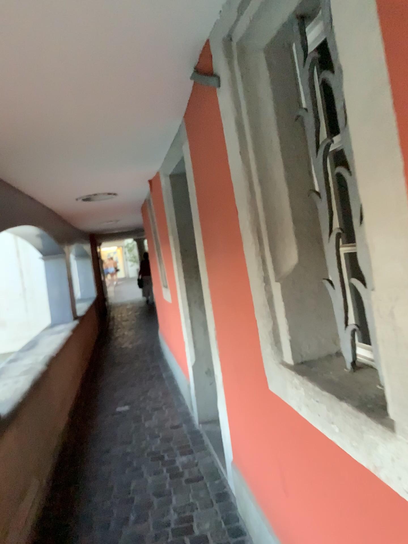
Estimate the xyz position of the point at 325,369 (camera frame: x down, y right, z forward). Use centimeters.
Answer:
(28, 33, 125)

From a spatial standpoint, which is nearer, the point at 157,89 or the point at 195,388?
the point at 157,89

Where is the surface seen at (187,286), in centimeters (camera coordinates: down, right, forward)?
(16, -12, 348)

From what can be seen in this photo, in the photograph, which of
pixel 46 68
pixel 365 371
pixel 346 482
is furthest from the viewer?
pixel 46 68

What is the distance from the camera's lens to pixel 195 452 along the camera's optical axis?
301 cm

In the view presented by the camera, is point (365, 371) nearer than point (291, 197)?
Yes

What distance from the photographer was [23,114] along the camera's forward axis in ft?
6.13

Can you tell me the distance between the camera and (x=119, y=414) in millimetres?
3861

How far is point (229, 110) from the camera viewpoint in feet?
4.58

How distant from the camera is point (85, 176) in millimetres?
3299

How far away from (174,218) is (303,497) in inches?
92.0

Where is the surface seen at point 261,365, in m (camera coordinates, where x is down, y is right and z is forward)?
(0.33, 0.19, 1.53)

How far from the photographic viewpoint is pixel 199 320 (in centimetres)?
306

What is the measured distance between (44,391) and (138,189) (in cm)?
200

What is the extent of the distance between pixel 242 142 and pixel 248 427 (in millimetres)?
1156

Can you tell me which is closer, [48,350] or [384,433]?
[384,433]

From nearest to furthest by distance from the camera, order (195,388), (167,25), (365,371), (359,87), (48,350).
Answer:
(359,87), (365,371), (167,25), (195,388), (48,350)

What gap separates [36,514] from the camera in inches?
96.4

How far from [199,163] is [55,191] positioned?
7.57 feet

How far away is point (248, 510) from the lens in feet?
7.03

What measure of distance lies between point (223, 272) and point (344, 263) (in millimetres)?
766

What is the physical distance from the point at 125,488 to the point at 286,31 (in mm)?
2487

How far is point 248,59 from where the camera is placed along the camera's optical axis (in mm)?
1310
